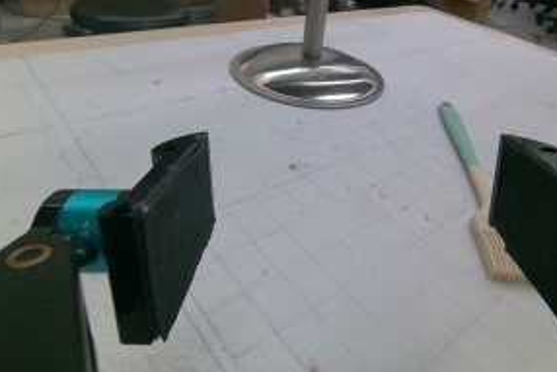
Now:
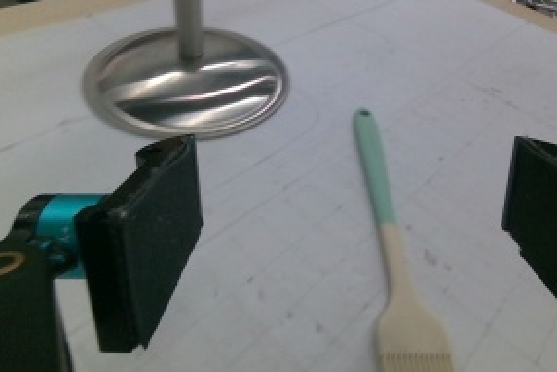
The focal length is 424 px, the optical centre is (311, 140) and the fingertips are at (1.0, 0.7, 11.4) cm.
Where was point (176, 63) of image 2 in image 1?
[300, 60]
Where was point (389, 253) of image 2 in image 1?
[477, 184]
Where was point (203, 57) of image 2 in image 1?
[320, 59]
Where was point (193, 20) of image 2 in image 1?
[318, 31]
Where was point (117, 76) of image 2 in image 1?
[258, 65]
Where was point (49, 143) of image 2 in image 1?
[214, 99]
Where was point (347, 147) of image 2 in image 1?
[436, 124]
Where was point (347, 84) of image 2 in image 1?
[430, 89]
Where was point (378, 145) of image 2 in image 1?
[461, 124]
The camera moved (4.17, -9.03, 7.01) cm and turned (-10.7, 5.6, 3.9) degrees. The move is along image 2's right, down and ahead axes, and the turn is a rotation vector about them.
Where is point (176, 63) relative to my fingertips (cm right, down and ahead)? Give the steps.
Same point in image 1: (300, 60)
Lens distortion: small
Without the rotation = (300, 60) rotated by (10.7, -5.6, -3.9) degrees = (248, -25)
Disparity in y = -25 - 63 = -88 px
Pixels from centre = -25 - 140 = -165 px
Depth = (focal length * move down - pixels from centre * move ahead) / disparity = (424 * (-9.03) - (-165) * 7.01) / (-88) = (-3828.72 - (-1156.65)) / (-88) = -2672.07 / (-88) = 30.4 cm
Right of the camera = (x - centre x) * depth / focal length = (176 - 311) * 30.4 / 424 = -9.7 cm
Down from the camera = (y - centre y) * depth / focal length = (63 - 140) * 30.4 / 424 = -5.5 cm
Offset = (right, down, depth) - fingertips = (-9.7, -5.5, 30.4) - (1.0, 0.7, 11.4) = (-10.7, -6.2, 19.0) cm
If I closed now, would that point be between the fingertips? no
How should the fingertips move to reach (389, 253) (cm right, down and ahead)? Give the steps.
Same point in image 1: (477, 184)
Lens distortion: small
Without the rotation = (477, 184) rotated by (10.7, -5.6, -3.9) degrees = (431, 95)
Disparity in y = 95 - 253 = -158 px
Pixels from centre = 95 - 140 = -45 px
Depth = (focal length * move down - pixels from centre * move ahead) / disparity = (424 * (-9.03) - (-45) * 7.01) / (-158) = (-3828.72 - (-315.45)) / (-158) = -3513.27 / (-158) = 22.2 cm
Right of the camera = (x - centre x) * depth / focal length = (389 - 311) * 22.2 / 424 = 4.1 cm
Down from the camera = (y - centre y) * depth / focal length = (253 - 140) * 22.2 / 424 = 5.9 cm
Offset = (right, down, depth) - fingertips = (4.1, 5.9, 22.2) - (1.0, 0.7, 11.4) = (3.1, 5.2, 10.8) cm
If I closed now, would that point be between the fingertips? no
